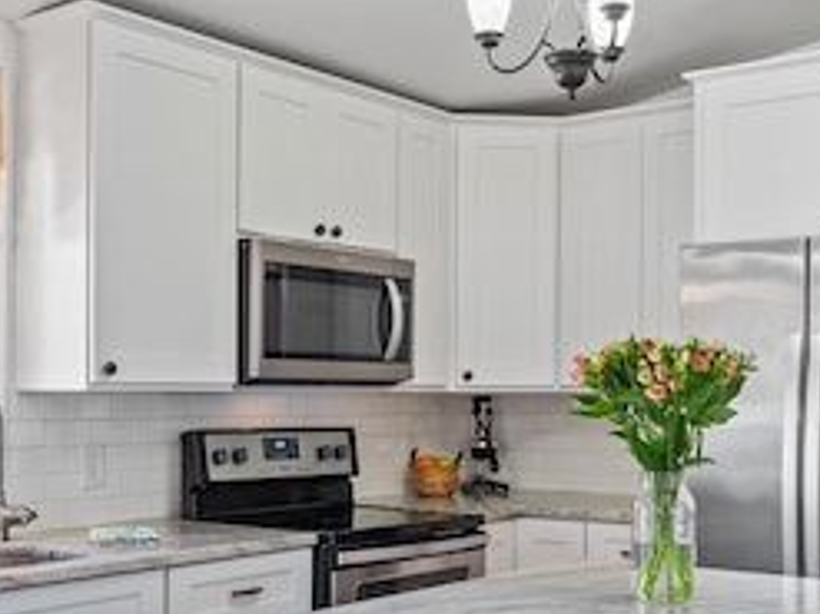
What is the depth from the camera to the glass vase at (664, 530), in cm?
234.2
